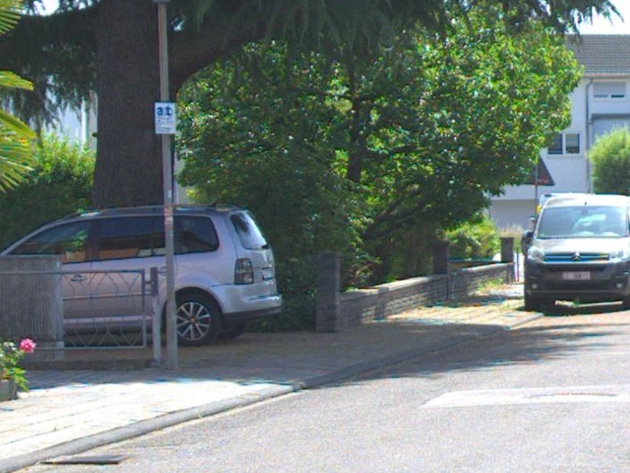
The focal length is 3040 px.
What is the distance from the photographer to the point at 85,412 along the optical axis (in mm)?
23752

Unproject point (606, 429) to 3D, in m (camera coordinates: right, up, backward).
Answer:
(1.96, -1.29, -20.44)

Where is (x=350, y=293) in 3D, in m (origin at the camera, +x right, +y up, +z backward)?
(0.45, -0.72, -38.48)

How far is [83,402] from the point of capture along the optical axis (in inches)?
979

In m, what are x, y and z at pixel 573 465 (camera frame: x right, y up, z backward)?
(1.50, -1.32, -17.60)

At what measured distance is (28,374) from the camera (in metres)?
25.2

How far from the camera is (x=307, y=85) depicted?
51465mm

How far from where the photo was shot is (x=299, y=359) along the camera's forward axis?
31.7 metres

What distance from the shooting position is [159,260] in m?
35.9

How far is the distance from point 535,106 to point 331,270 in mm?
10422

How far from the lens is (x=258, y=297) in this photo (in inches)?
1407

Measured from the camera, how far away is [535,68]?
165 ft

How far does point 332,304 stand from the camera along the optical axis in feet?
128
